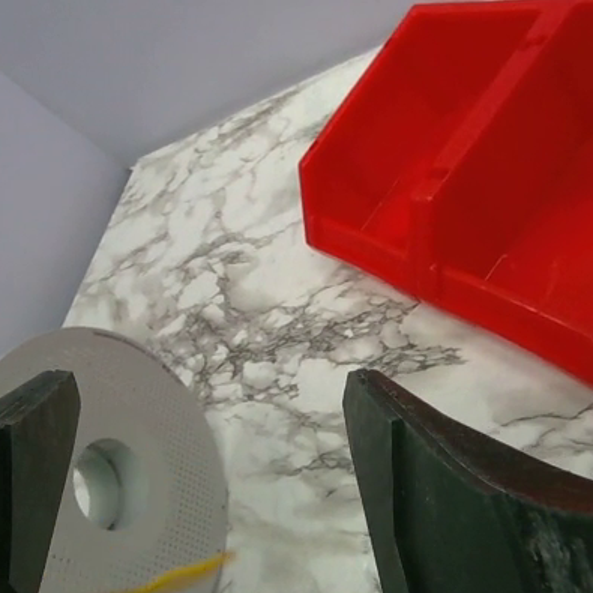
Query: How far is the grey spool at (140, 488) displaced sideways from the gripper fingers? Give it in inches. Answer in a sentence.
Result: Compared with the fingertips, the grey spool at (140, 488) sits off to the side by 2.1 in left.
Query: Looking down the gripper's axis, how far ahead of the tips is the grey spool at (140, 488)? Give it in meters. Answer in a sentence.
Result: To be level with the grey spool at (140, 488), the gripper must still advance 0.076 m.
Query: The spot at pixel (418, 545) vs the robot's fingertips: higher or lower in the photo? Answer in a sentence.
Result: The spot at pixel (418, 545) is lower in the photo.
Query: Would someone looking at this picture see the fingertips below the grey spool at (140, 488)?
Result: No.
